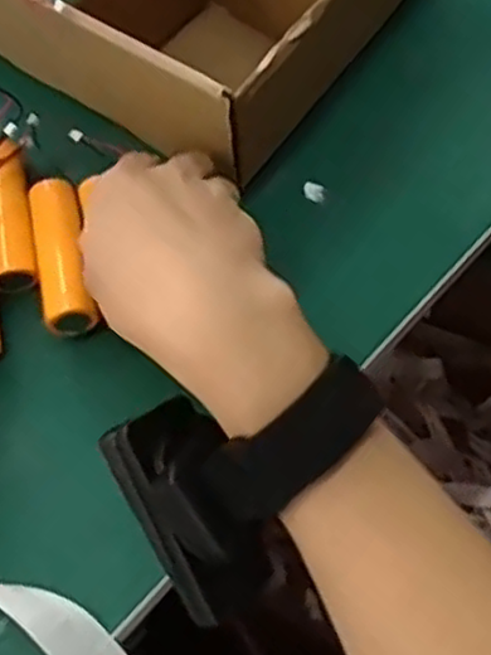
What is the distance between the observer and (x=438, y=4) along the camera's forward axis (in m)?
0.44

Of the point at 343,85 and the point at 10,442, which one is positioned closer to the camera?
the point at 10,442

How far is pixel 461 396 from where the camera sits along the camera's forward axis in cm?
89.4

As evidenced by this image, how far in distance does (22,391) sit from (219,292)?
0.13 metres

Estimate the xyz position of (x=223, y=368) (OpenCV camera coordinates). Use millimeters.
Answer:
(-7, 12, 258)

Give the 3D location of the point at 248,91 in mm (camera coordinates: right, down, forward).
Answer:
(1, -97, 332)

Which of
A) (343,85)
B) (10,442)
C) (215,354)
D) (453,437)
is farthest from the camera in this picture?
(453,437)

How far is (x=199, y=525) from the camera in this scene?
0.875ft

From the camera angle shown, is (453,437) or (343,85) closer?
(343,85)

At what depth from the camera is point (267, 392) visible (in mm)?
261

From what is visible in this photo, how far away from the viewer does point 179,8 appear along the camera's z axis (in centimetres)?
41.7

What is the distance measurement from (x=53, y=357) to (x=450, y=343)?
24.65 inches

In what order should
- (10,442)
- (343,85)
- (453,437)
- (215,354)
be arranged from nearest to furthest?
(215,354)
(10,442)
(343,85)
(453,437)

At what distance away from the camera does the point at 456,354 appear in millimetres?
904

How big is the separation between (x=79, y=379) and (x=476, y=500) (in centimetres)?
50.4

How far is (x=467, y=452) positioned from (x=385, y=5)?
533mm

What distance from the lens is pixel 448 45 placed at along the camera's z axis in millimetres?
426

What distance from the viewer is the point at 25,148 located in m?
0.38

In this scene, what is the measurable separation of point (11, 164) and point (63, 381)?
0.10 m

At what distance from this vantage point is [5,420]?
0.35 m

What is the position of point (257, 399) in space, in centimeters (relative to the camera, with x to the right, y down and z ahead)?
(0.4, 2.2, 26.1)

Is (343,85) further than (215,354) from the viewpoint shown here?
Yes
